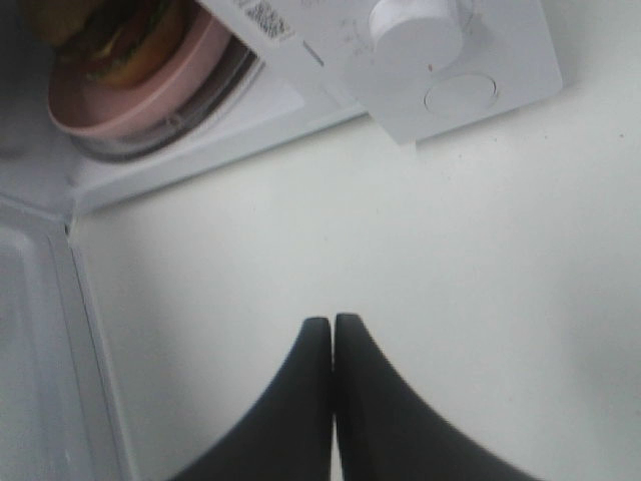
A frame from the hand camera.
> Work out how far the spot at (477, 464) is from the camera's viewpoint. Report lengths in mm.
66 mm.
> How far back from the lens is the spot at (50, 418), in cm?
34.2 cm.
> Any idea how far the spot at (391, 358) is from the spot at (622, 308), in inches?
4.4 in.
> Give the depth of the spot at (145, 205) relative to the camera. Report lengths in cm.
42.6 cm.
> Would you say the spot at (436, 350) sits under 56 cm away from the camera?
Yes.
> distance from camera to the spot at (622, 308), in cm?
22.9 cm.
